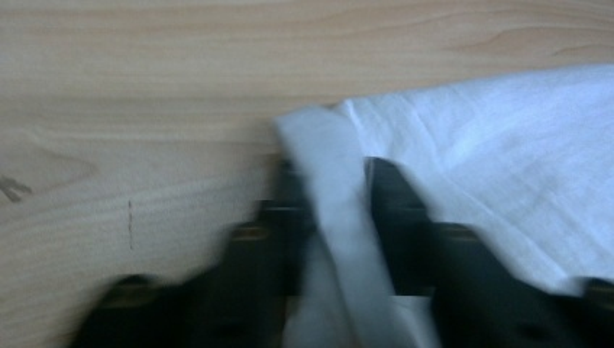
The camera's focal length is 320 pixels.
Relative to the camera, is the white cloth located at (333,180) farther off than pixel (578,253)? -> No
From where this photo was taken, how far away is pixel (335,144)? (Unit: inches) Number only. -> 4.1
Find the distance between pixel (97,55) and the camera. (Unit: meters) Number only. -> 0.116
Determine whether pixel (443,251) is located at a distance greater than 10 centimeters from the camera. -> No
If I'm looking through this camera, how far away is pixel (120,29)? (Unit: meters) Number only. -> 0.123
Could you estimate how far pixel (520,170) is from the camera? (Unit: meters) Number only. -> 0.136
